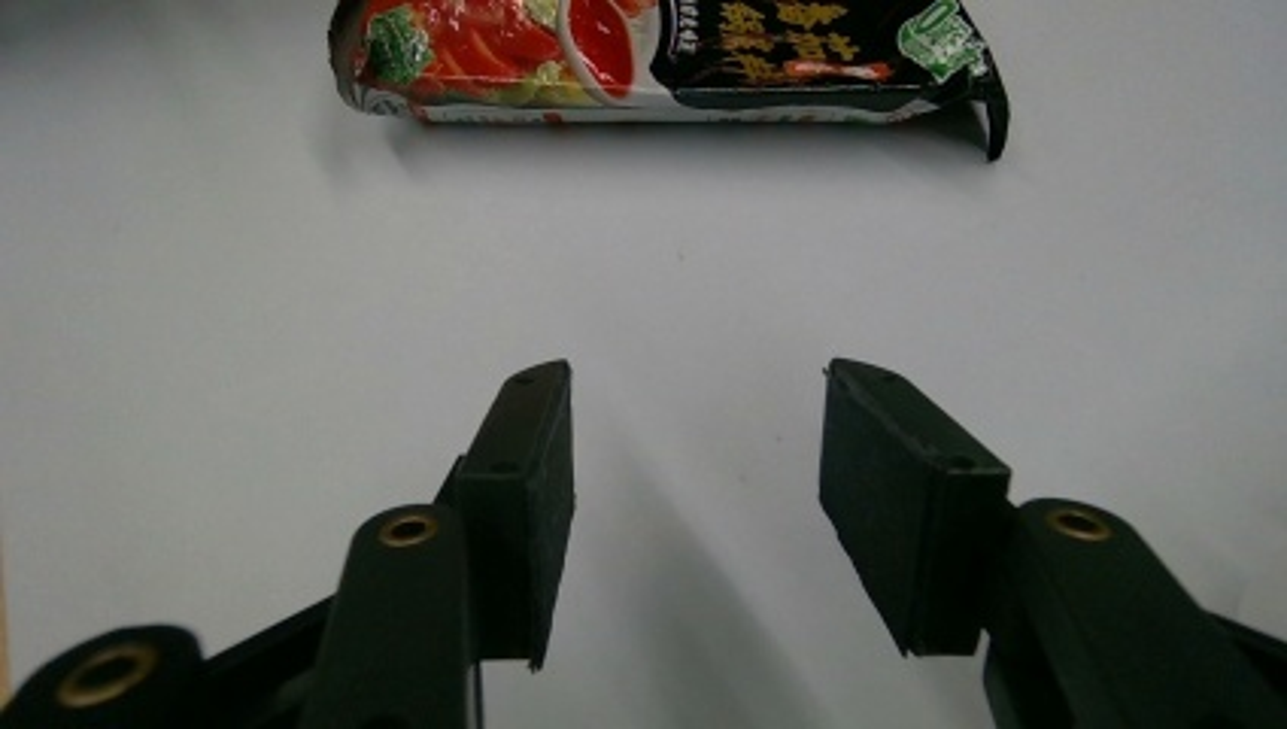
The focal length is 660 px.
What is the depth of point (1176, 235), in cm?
18.8
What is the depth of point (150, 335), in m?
0.174
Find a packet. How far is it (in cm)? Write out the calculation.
Pixel: (490, 62)
Opposite edges: (329, 35), (1001, 82)
Apparent span = sqrt((1001 - 329)^2 + (82 - 35)^2) = 674 px
True span: about 20.3 cm
Depth = focal length * true span / apparent span = 660 * 20.3 / 674 = 19.9 cm
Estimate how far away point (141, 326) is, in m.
0.176
